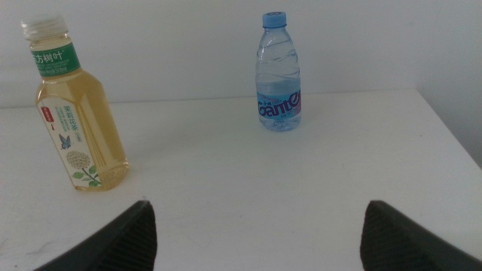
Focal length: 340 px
end effector to the bottle located at [71, 102] axial - 0.247 m
lateral correction for the bottle located at [71, 102] - left: 0.185 m
